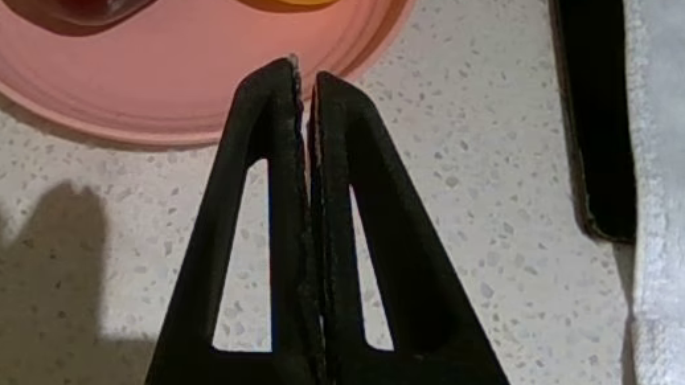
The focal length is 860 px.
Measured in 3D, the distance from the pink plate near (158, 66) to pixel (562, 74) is 16 cm.
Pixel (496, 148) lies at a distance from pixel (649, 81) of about 7 cm.
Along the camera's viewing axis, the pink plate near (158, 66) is 32 cm out.
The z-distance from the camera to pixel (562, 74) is 36 cm.
